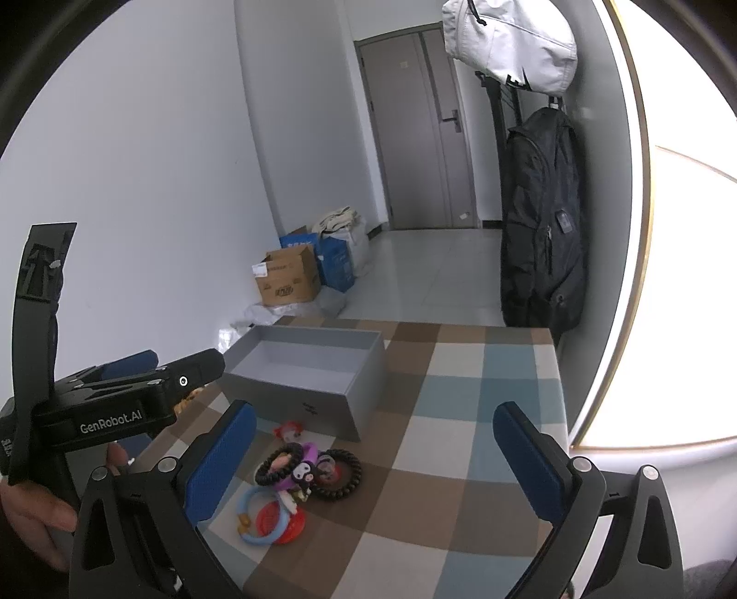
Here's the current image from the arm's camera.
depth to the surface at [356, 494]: 20 cm
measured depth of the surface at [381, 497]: 19 cm
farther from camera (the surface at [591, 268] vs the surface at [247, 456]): the surface at [591, 268]
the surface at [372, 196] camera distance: 244 cm
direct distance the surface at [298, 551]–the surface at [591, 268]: 55 cm
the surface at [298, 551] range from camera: 16 cm
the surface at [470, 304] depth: 125 cm
